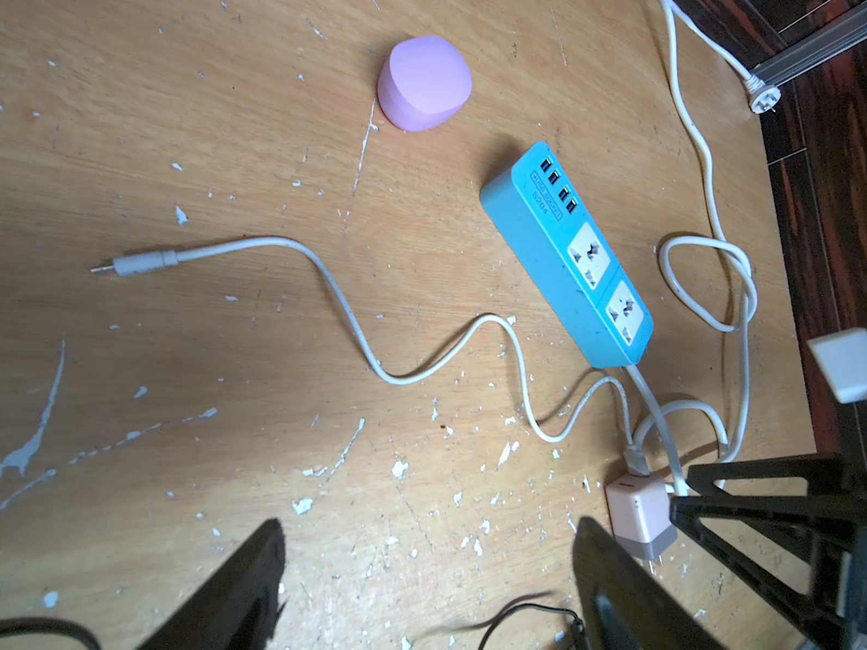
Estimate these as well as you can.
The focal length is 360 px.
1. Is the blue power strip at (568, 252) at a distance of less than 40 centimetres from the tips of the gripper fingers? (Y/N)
Y
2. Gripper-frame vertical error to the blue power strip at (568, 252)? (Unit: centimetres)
up by 2.2
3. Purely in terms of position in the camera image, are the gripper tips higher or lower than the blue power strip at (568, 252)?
lower
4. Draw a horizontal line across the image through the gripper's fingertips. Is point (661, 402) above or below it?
above
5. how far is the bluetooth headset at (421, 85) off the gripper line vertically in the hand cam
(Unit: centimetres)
up by 11.0
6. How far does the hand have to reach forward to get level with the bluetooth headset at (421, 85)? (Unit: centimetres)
17.7
